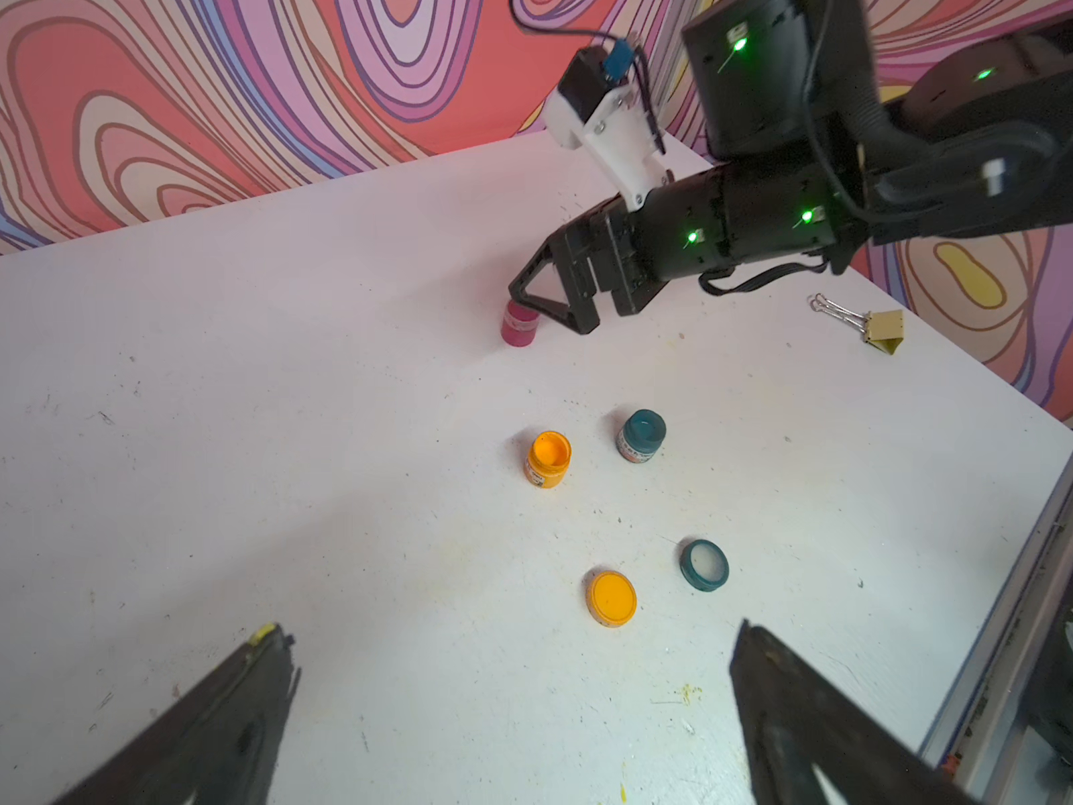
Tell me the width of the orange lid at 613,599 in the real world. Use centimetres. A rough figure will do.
3 cm.
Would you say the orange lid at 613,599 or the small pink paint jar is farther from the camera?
The small pink paint jar.
